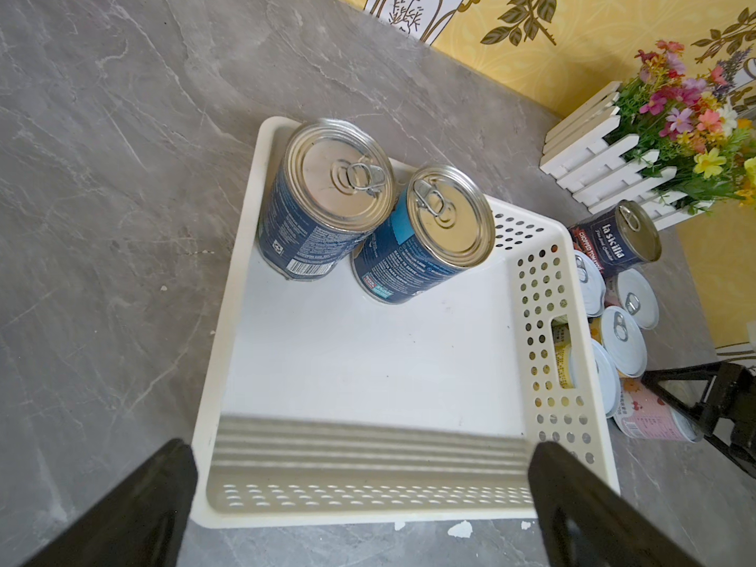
Straight-line distance, the blue can near x=433, y=239 to the white basket near x=376, y=413: 16 cm.
The length of the blue can near x=433, y=239 is about 13 cm.
The distance from the camera to the blue can near x=433, y=239 comes out to 27 cm.
To grasp the blue can near x=433, y=239, the gripper must open about 7 cm.
